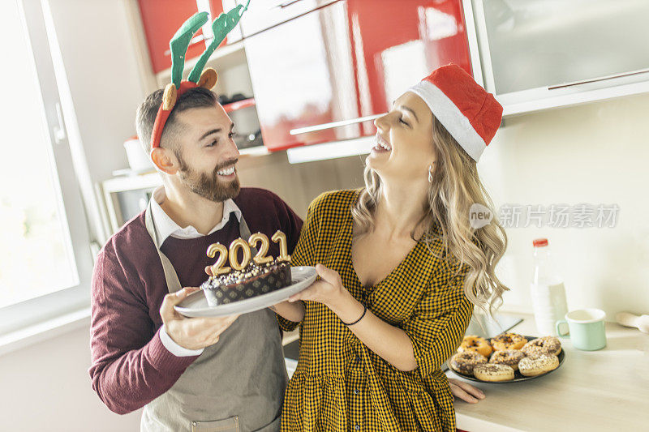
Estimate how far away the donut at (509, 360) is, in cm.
143.8
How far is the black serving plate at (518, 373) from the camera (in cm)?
140.3
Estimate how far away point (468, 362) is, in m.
1.462
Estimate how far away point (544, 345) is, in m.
1.458
